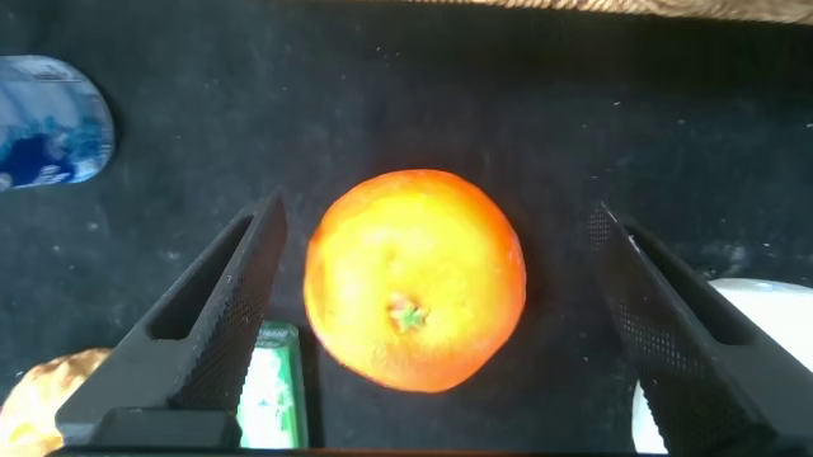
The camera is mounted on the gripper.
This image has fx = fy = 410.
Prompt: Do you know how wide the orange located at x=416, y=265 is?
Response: 6.6 cm

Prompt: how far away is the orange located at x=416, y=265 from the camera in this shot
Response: 11.5 cm

